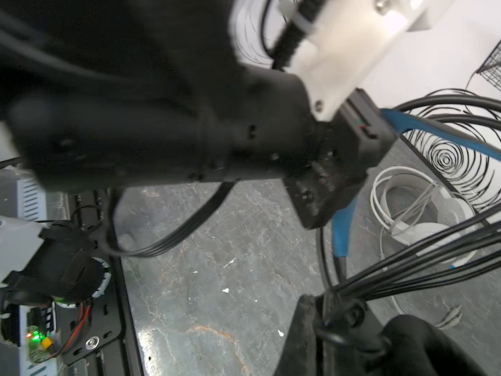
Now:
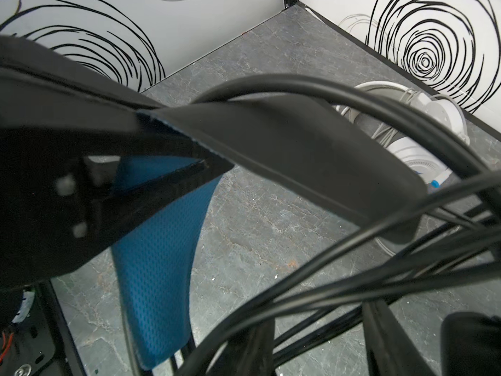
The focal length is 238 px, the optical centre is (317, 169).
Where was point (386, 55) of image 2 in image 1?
[414, 144]
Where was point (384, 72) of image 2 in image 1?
[412, 159]
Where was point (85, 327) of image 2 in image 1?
[145, 316]
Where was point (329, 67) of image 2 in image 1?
hidden
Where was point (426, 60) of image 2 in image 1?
[447, 159]
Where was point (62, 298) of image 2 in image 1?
[130, 286]
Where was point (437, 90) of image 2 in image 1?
[453, 184]
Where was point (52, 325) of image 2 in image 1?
[119, 307]
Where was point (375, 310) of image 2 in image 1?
on the gripper
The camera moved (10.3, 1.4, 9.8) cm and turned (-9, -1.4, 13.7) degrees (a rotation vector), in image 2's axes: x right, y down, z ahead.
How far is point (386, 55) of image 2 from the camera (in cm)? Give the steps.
Match in image 1: (414, 144)
Lens distortion: small, but non-square pixels can throw off triangulation
Depth by eye ~ 59.6 cm
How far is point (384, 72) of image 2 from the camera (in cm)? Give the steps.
Match in image 1: (412, 159)
Lens distortion: small, but non-square pixels can throw off triangulation
Depth by eye ~ 54.5 cm
